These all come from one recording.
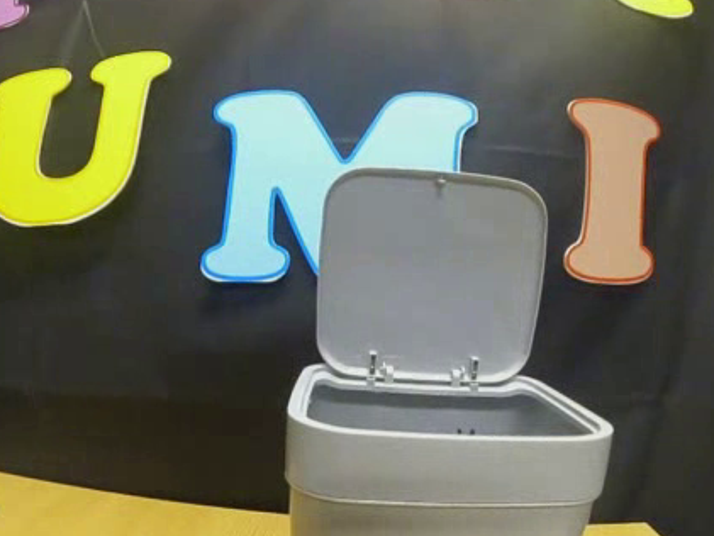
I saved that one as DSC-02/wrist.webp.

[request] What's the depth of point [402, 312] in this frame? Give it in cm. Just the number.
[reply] 44.9
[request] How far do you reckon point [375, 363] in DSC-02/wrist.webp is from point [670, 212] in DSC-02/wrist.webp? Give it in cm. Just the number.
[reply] 55.2
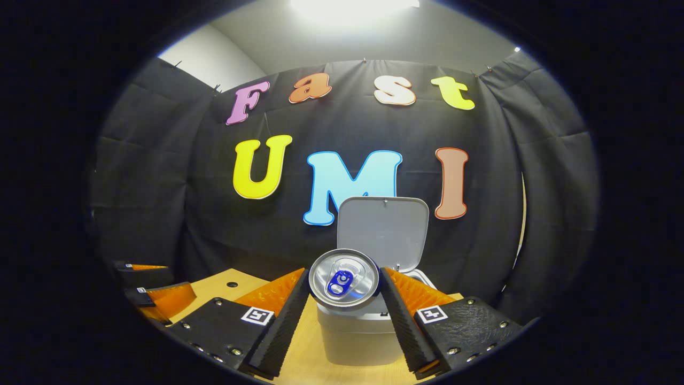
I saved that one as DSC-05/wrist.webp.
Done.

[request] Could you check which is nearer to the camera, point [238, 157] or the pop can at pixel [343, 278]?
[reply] pop can at pixel [343, 278]
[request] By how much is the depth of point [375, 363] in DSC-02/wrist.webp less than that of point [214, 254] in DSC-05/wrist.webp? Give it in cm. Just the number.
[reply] 20.8
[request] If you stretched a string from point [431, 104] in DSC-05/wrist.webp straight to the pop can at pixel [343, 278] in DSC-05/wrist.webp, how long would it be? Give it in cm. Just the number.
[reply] 75.4
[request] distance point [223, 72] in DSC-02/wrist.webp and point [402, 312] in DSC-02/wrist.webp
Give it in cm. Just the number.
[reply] 48.8
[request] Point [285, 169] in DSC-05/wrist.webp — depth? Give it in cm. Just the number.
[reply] 61.2
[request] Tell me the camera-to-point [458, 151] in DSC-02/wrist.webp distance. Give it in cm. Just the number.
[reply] 67.4
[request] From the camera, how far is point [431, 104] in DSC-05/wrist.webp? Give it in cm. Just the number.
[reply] 53.2
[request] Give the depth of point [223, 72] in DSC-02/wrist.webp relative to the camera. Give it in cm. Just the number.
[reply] 69.4
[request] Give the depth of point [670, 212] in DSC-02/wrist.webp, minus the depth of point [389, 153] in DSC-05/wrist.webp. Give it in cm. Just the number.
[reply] 15.8
